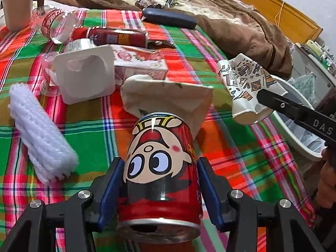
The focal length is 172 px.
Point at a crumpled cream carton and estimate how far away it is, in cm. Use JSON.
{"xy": [171, 99], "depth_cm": 16.2}
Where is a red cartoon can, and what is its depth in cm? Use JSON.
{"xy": [161, 172], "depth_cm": 8.8}
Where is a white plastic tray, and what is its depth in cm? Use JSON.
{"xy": [85, 74], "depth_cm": 15.9}
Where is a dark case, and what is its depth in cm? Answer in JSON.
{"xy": [169, 17], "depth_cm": 37.5}
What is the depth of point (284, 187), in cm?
16.5
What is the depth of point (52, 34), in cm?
21.4
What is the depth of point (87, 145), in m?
0.148
